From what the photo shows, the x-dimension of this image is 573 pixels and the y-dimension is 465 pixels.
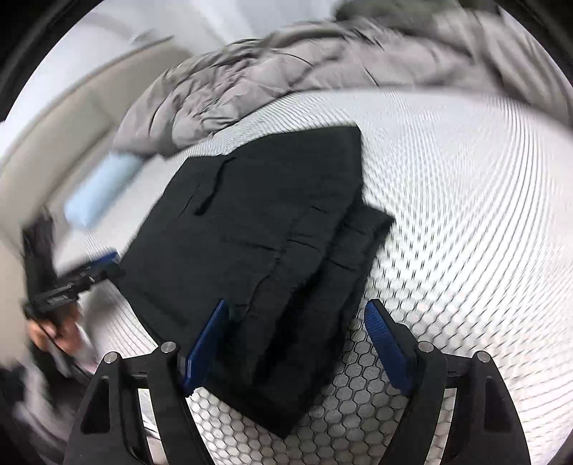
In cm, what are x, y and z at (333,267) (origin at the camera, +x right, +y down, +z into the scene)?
(2.7, 1.6, 14.0)

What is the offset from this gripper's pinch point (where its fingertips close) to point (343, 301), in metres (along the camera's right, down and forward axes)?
(0.030, -0.001, -0.003)

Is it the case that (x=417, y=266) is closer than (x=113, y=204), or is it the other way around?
(x=417, y=266)

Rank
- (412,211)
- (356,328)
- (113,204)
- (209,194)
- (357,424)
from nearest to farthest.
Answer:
(357,424) → (356,328) → (412,211) → (209,194) → (113,204)

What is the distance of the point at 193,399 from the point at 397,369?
14.9 centimetres

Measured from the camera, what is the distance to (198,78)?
57.2 centimetres

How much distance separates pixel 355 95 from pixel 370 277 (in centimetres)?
39.0

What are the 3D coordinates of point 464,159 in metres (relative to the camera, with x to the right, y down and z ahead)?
(0.183, -0.088, 0.167)

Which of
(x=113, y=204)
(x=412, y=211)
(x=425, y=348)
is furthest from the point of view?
(x=113, y=204)

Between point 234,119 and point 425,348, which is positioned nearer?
point 425,348

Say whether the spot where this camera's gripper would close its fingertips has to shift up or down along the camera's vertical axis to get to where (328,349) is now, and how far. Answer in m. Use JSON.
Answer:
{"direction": "down", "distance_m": 0.024}

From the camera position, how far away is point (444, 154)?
7.15 inches

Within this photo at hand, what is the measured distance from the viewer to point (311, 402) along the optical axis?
10.2cm

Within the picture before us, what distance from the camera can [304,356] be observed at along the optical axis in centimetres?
11.2

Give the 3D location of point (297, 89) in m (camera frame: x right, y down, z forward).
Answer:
(0.013, -0.392, 0.465)

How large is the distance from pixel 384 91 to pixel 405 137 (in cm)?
21.4

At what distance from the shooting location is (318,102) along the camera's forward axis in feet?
1.255

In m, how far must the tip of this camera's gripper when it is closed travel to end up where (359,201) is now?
0.097

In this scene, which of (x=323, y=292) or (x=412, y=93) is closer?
(x=323, y=292)

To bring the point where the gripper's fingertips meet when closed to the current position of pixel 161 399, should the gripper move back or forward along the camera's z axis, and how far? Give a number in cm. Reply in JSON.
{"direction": "back", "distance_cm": 8.6}

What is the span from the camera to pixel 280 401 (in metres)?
0.099

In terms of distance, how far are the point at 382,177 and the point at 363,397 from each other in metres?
0.182

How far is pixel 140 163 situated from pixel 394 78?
90.8 centimetres

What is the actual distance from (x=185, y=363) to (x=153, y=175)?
2.062 ft

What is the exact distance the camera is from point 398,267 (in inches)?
5.32

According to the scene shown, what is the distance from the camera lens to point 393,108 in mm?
276

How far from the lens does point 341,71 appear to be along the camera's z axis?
0.377 meters
